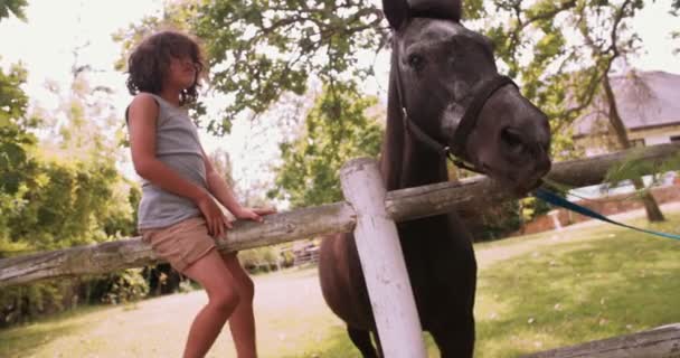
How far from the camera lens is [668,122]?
92.6 feet

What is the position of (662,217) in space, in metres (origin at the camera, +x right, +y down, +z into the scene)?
(8.62, 1.03, 13.95)

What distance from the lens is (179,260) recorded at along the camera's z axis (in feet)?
6.69

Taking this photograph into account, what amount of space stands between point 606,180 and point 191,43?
1.80 metres

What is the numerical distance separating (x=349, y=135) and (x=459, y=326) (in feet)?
22.8

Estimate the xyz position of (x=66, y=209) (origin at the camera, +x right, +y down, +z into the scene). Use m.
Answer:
(-7.48, 0.84, 14.27)

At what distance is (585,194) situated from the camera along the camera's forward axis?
7.31 ft

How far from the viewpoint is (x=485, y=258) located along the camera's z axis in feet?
41.6

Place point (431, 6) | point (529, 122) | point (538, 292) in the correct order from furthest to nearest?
point (538, 292)
point (431, 6)
point (529, 122)

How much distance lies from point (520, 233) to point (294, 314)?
14767 millimetres

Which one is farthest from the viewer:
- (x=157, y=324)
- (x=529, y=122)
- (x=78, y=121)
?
(x=78, y=121)

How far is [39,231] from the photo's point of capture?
44.7 ft

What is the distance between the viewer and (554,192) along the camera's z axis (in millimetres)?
2330

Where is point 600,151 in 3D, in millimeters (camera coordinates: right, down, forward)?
(8160, -860, 16375)

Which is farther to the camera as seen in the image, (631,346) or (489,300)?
(489,300)

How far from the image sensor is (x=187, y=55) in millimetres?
2332

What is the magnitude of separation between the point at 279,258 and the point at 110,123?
1034 cm

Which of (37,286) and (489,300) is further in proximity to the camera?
(37,286)

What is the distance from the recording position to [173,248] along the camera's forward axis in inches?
81.0

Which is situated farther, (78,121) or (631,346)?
(78,121)

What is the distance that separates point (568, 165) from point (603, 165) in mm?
138

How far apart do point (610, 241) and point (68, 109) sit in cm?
1984

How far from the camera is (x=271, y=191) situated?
27109mm
